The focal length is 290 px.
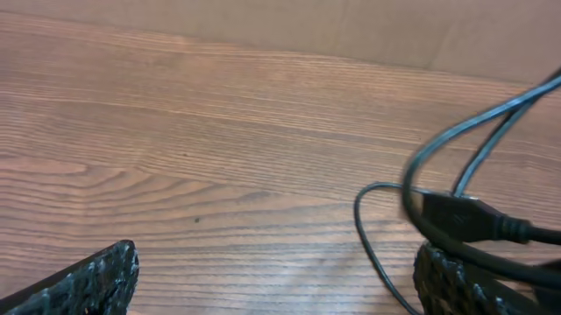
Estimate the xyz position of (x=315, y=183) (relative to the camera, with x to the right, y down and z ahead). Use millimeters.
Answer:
(35, 26, 295)

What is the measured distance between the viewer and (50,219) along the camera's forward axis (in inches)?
9.86

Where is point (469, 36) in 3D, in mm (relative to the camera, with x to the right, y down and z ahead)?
(263, -171, 394)

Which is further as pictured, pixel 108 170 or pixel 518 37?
pixel 518 37

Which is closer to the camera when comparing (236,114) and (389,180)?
(389,180)

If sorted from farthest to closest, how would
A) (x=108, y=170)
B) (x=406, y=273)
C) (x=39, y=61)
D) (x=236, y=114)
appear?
(x=39, y=61)
(x=236, y=114)
(x=108, y=170)
(x=406, y=273)

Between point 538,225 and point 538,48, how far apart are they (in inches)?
10.58

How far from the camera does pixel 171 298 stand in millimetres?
220

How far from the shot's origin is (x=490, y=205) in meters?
0.295

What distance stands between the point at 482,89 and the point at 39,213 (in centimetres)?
56.0

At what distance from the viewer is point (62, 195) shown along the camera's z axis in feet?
0.868

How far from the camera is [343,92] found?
0.387m

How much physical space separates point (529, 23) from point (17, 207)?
24.36 inches

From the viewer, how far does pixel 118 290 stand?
0.274 feet

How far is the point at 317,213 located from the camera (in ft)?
0.899

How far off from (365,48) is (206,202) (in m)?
0.325

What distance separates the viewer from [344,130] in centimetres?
34.3

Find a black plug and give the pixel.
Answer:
[456,214]
